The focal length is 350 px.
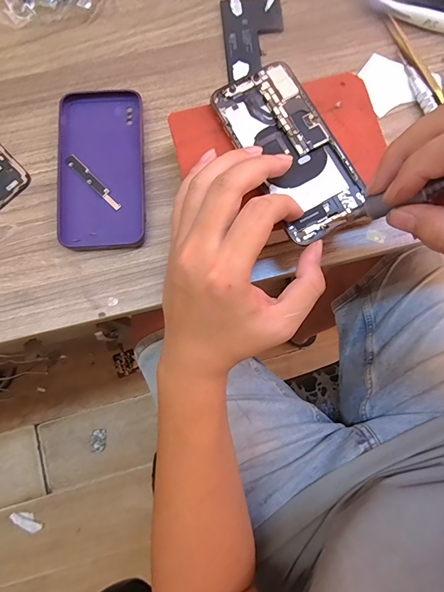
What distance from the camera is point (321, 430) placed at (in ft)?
1.424

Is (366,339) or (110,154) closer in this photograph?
(110,154)

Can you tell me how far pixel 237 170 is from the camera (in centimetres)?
22.5

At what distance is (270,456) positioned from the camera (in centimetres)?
40.9

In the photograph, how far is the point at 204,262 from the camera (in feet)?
0.721

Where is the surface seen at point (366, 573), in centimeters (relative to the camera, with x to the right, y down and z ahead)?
(10.7, 20.4, 25.8)

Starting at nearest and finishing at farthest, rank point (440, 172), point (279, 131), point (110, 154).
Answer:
point (440, 172) → point (279, 131) → point (110, 154)

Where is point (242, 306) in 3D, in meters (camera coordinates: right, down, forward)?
(0.013, 0.007, 0.225)

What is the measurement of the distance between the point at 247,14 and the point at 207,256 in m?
0.271

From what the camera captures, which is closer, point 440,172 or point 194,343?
point 440,172

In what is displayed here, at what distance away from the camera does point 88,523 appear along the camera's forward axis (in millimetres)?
941

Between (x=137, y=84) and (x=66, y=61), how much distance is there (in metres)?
0.073

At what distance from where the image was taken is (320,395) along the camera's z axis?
55.1 centimetres

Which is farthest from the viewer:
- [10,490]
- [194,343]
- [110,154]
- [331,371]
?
[10,490]

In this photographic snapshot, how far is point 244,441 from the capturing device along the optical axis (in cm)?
40.8

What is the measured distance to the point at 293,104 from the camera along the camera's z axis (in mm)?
273

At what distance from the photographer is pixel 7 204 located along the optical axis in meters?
0.307

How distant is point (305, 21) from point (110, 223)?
10.67 inches

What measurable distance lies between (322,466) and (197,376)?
0.246 metres

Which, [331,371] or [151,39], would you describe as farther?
[331,371]

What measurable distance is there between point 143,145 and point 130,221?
0.243 ft

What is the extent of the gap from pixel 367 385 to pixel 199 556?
0.984 ft

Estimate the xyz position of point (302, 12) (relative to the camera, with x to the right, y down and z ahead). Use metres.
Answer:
(0.078, -0.274, 0.340)
